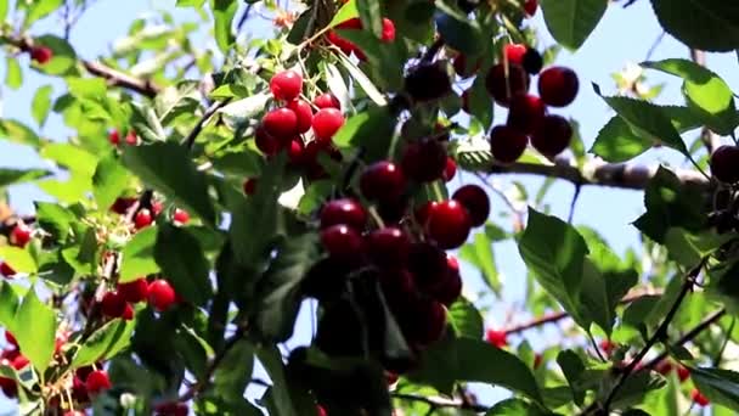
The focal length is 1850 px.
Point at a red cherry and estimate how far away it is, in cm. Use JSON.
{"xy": [449, 224], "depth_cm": 74.5}
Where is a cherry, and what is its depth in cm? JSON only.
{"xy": [382, 181], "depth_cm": 70.6}
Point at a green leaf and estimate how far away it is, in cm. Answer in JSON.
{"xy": [556, 260], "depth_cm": 89.3}
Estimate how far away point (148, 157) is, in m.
0.75
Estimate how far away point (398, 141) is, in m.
0.75
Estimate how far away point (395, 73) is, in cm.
80.3
